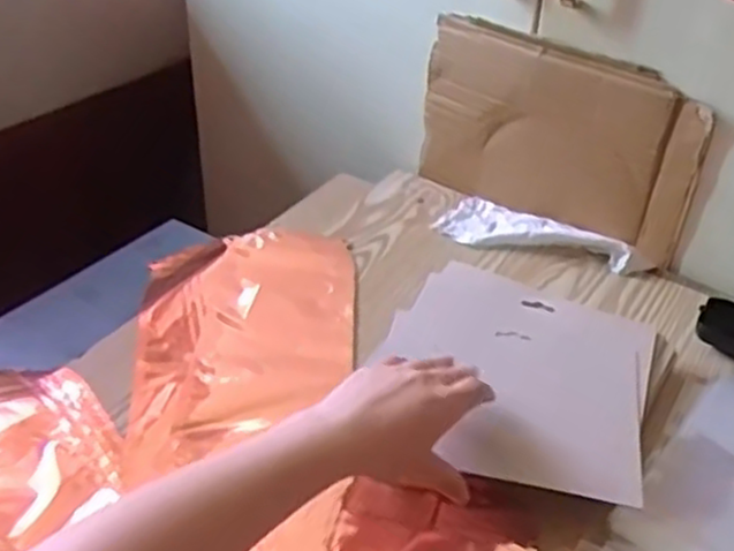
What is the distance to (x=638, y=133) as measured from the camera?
767 mm

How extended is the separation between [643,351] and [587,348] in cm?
4.5

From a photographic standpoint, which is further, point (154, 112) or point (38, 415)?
point (154, 112)

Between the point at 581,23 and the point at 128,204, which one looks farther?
the point at 128,204

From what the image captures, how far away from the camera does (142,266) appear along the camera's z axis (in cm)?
81.8

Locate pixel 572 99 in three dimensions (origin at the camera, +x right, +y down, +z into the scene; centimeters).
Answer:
(18.9, -16.2, 78.8)

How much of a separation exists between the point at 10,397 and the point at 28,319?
0.119 meters

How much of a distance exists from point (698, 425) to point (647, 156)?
0.260m

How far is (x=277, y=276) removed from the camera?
0.775m

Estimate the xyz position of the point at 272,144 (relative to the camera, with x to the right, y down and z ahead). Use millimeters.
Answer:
(-130, -181, 1196)

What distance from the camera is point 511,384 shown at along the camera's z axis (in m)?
0.631

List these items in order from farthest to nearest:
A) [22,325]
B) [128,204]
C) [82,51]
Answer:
[82,51]
[128,204]
[22,325]

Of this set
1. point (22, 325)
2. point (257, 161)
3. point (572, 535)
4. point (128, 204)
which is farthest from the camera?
point (257, 161)

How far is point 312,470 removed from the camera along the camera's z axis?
0.454 meters

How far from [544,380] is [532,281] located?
179 millimetres

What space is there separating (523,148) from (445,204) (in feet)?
0.326

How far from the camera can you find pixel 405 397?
50.9cm

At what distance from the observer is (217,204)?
120.3cm

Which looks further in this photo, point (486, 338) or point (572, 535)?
point (486, 338)

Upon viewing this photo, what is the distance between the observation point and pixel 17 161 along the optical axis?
1.065 meters

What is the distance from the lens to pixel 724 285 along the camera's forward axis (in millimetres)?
792

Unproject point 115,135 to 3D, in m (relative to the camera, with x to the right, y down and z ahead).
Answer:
(-0.328, -0.183, 1.136)

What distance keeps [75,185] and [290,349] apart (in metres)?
0.521
